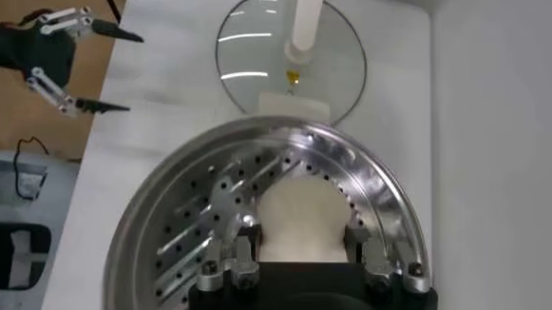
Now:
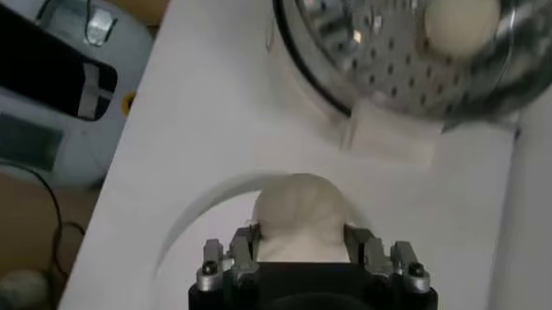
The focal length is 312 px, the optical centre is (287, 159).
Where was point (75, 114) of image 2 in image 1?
[6, 287]
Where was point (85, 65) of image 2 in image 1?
[13, 234]
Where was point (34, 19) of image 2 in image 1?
out of view
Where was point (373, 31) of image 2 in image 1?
hidden
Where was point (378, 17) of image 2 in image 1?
hidden
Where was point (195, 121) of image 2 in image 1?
out of view
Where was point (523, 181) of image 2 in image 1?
out of view
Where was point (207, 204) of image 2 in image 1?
out of view
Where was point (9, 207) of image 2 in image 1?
out of view
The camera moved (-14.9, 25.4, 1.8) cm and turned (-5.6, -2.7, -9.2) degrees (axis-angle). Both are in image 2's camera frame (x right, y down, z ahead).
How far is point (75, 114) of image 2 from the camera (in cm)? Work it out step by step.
In image 1: (6, 287)
Lens distortion: small
With the camera's turn undone = (6, 287) rotated by (5.6, 2.7, 9.2) degrees = (25, 207)
Disparity in y = 207 − 114 = 93 px
Pixels from centre = 207 − 159 = 48 px
Depth = (focal length × move down − pixels from centre × move ahead) / disparity = (312 × 25.4 − 48 × 1.8) / 93 = (7924.8 − 86.4) / 93 = 7838.4 / 93 = 84.3 cm
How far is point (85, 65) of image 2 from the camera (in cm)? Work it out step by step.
In image 1: (13, 234)
Lens distortion: small
With the camera's turn undone = (13, 234) rotated by (5.6, 2.7, 9.2) degrees = (35, 159)
Disparity in y = 159 − 65 = 94 px
Pixels from centre = 159 − 159 = 0 px
Depth = (focal length × move down − pixels from centre × move ahead) / disparity = (312 × 25.4 − 0 × 1.8) / 94 = (7924.8 − 0) / 94 = 7924.8 / 94 = 84.3 cm
